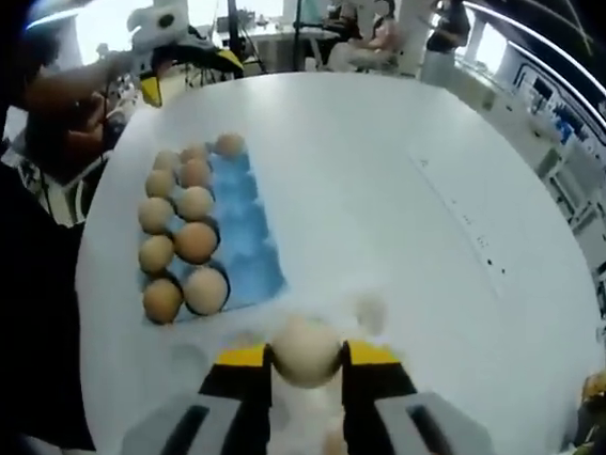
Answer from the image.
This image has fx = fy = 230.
(1) Report the point-to-point distance between the blue moulded egg tray at (243,231) and the pale round egg at (305,349). Roughly is fine.
Solution: Close to 0.14 m.
(2) Please tell me whether the blue moulded egg tray at (243,231) or the white table at (390,189) is farther from the camera.
Solution: The white table is further.
(3) Along the viewing direction, how far away is the pale round egg at (305,349)? Roughly is fine.
Solution: 0.09 m, roughly.
(4) Of the surface at (339,188) and the surface at (266,119), which is a longer way from the camera?
Solution: the surface at (266,119)
(5) Tell me how far it is between the white table at (390,189) and the surface at (407,342). Roughly is fine.
Solution: About 0.20 m.
(6) Please tell me the depth of the surface at (423,171) as seen from the camera. Roughly is fine.
Solution: I'd estimate 0.32 m.
(7) Report the depth value at the surface at (407,342). Roughly is fine.
Solution: Around 0.17 m.
(8) The surface at (433,75) is how far from the camera? Roughly is fine.
Solution: It's roughly 1.42 m from the lens.
